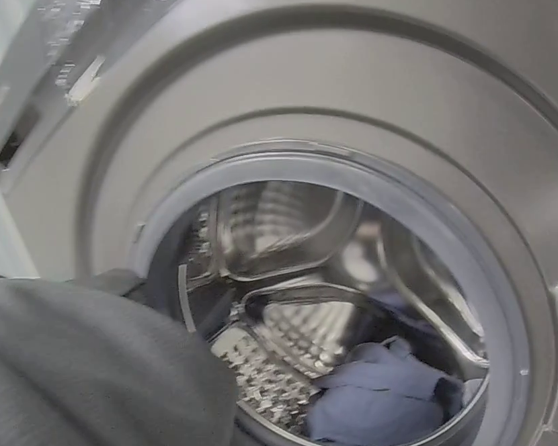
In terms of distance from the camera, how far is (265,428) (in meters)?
0.359

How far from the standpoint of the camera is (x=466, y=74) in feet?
0.520

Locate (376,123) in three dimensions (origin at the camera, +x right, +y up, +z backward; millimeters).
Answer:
(50, 52, -187)

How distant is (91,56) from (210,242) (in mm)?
401

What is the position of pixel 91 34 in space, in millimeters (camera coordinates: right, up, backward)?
(-123, 144, -225)

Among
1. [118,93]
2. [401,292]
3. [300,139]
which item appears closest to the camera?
[300,139]

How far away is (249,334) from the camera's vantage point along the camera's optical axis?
1.996ft

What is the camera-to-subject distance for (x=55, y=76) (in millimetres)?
250

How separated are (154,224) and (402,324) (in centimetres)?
38.1

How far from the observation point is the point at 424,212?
18.0cm

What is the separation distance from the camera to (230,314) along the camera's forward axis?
61.4 cm

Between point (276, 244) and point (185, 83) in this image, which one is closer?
point (185, 83)

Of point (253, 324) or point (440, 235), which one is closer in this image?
point (440, 235)

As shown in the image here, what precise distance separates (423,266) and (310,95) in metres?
0.338

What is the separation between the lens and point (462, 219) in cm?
17.4

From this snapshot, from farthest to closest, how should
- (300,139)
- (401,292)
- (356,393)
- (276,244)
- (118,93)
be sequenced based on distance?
(276,244) → (401,292) → (356,393) → (118,93) → (300,139)

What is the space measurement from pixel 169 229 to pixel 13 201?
0.231m

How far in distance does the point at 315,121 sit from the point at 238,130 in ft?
0.159

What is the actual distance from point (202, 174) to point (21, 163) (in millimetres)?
229

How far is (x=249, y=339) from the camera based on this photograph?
23.69 inches

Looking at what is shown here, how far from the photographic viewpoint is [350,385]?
0.419 meters

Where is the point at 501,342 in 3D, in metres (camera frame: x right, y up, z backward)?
(0.124, -0.056, -0.173)

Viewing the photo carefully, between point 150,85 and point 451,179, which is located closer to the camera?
point 451,179
